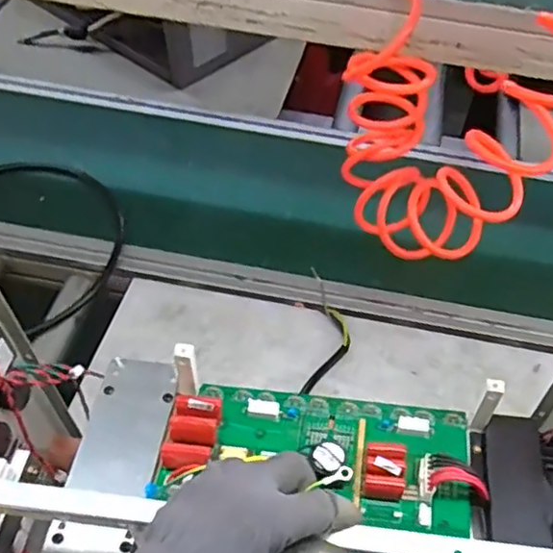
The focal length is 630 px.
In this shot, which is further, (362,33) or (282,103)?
(282,103)

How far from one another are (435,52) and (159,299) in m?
0.455

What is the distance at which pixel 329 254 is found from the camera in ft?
3.101

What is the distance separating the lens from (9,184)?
1001 millimetres

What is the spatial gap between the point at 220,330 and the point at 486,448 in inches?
17.92

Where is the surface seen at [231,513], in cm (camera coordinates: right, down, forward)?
(-2.2, 11.6, 29.8)

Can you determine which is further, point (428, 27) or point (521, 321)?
point (521, 321)

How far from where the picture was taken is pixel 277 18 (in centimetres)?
63.0

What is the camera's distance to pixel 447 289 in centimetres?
92.5

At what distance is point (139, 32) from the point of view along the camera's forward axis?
1.250 meters

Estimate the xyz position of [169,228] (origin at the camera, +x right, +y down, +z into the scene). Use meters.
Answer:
(-0.155, -0.066, 0.975)

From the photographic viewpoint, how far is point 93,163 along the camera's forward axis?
115.7cm

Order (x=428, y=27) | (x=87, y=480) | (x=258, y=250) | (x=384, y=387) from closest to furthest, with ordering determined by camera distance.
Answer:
1. (x=87, y=480)
2. (x=428, y=27)
3. (x=384, y=387)
4. (x=258, y=250)

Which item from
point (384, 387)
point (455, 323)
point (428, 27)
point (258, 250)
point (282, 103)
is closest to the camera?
point (428, 27)

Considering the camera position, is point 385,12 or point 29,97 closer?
point 385,12

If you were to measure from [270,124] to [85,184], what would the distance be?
33.6cm

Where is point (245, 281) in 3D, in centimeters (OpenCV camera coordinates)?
(-4.0, 1.1, 89.3)

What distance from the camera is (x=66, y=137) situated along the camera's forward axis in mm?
1199

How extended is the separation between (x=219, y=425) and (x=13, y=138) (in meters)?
0.931

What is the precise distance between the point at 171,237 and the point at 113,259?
0.102 meters

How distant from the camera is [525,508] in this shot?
1.328 feet

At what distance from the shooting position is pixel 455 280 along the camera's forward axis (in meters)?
0.916

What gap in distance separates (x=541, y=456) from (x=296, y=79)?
0.924m
